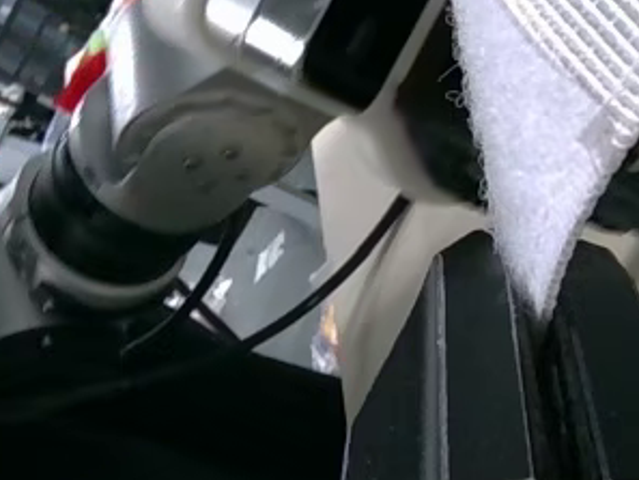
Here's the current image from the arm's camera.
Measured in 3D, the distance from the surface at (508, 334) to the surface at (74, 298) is 24.4 centimetres.
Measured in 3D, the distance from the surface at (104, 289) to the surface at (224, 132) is 8.8 centimetres.
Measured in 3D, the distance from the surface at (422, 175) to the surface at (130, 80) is 9.0 centimetres.
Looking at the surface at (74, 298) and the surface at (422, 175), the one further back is the surface at (74, 298).
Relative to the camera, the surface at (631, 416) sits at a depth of 6.2 centimetres.
